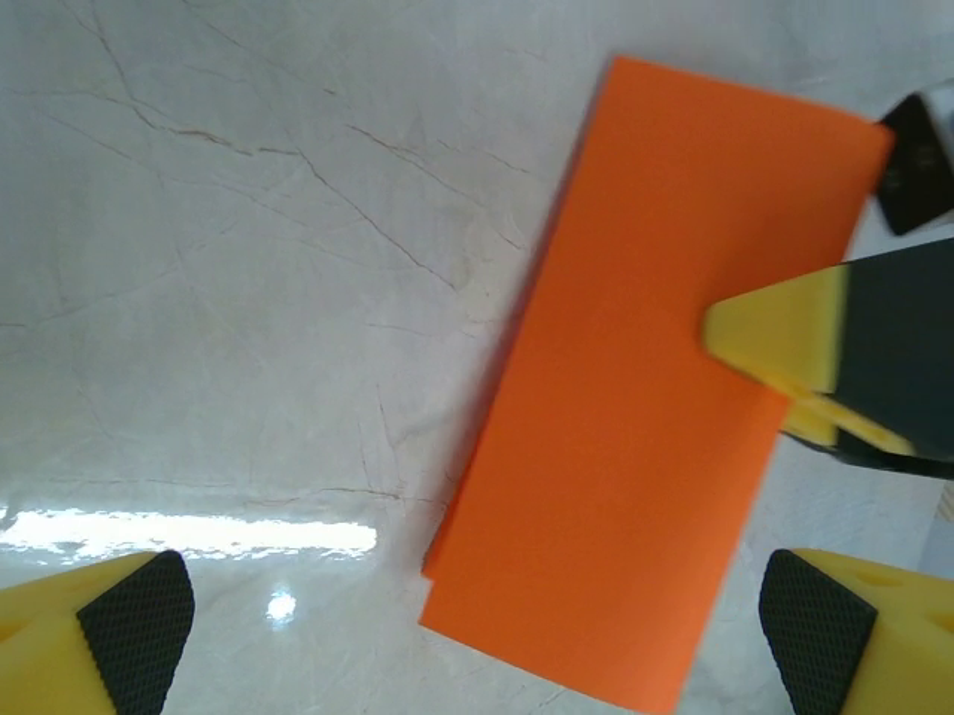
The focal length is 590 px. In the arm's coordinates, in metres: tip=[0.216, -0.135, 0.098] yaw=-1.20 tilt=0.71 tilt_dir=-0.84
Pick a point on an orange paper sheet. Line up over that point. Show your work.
Orange paper sheet: pixel (582, 554)
Where the gripper would land: (276, 440)
Error right in the picture ≈ 0.081 m
Error up in the picture ≈ -0.046 m
Picture right, in the arm's axes = (cos(yaw), sin(yaw)) = (cos(-1.20), sin(-1.20)) = (0.362, -0.932)
Picture up, in the arm's axes = (-sin(yaw), cos(yaw)) = (0.932, 0.362)
Move = error right × picture right + error up × picture up = 0.081 × (0.362, -0.932) + (-0.046) × (0.932, 0.362) = (-0.014, -0.092) m
New position = tip + move = (0.216, -0.135) + (-0.014, -0.092) = (0.202, -0.227) m
Distance to move = √((-0.014)² + (-0.092)²) = 0.093 m
Already lined up (within 0.02 m)? 0.093 ≥ 0.02, so no
